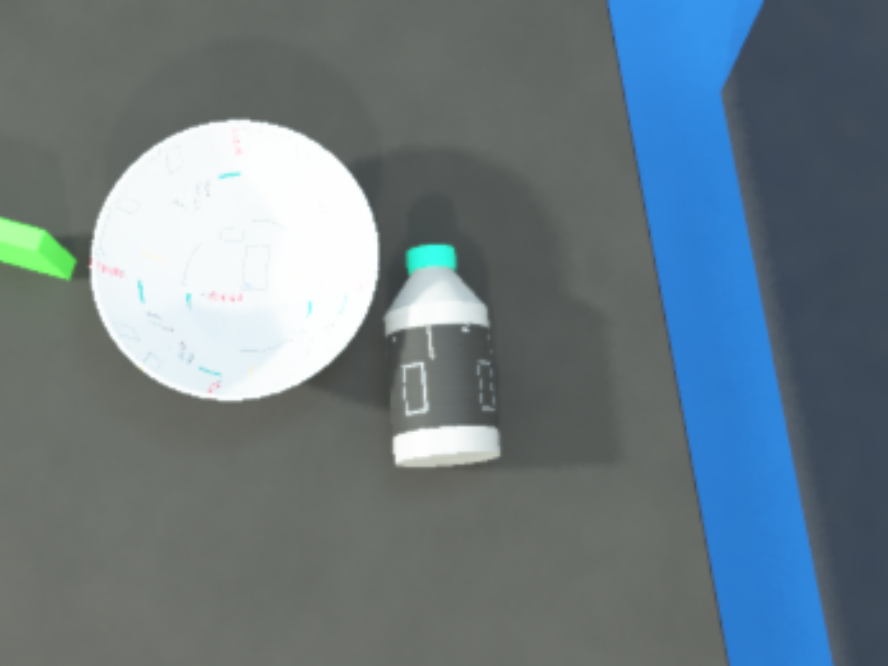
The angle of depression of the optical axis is 78°.
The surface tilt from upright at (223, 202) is 36°.
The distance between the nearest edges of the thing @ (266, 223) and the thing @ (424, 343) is 1.9 cm.
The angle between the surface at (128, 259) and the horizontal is 60°.
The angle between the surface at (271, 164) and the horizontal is 60°.
